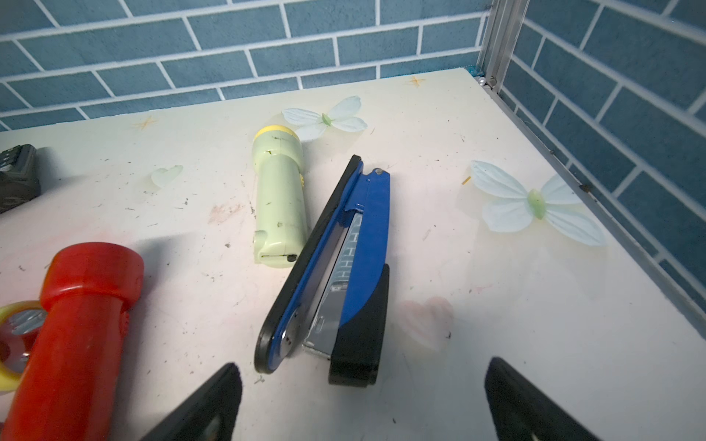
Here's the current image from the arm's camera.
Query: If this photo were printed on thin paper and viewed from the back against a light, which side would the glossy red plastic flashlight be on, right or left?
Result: right
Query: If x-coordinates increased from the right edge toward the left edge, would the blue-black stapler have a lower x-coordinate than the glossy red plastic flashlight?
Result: yes
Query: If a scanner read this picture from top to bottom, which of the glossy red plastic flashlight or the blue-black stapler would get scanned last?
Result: the glossy red plastic flashlight
